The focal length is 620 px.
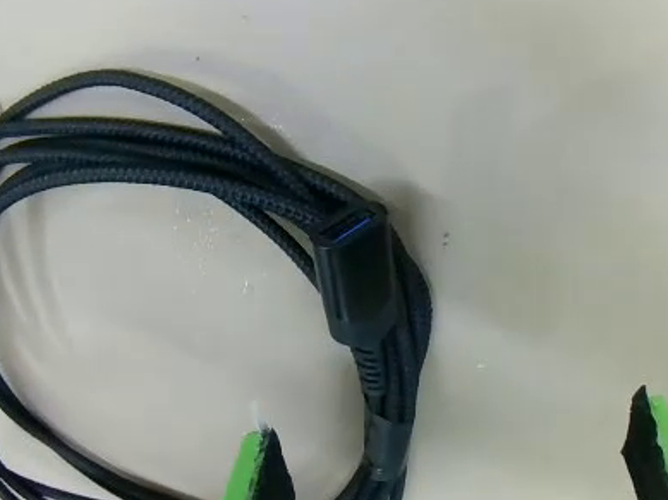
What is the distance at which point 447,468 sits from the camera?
197 millimetres

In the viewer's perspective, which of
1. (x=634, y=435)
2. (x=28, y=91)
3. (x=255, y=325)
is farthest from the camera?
(x=255, y=325)

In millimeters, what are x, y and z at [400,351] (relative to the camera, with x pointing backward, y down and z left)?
(-159, 26, -17)

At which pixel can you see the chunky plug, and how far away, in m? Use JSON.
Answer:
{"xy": [351, 282], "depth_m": 0.138}

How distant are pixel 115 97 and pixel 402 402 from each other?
0.112 m

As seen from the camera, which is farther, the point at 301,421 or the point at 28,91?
the point at 301,421

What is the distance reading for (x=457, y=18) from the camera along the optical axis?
0.133 m

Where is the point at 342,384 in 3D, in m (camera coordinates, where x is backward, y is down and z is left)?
(-0.186, 0.040, -0.002)

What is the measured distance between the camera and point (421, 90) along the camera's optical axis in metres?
0.142

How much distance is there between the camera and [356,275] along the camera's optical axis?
138 millimetres

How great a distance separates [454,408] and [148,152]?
0.116m

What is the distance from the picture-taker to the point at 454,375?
17.8 centimetres

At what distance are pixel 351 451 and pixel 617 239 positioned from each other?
0.355ft

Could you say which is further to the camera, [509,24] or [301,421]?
[301,421]

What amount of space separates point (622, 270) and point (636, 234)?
0.036ft

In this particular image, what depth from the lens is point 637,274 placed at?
15.6 centimetres

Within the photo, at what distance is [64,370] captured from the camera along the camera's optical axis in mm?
199

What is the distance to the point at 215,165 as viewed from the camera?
0.149 metres
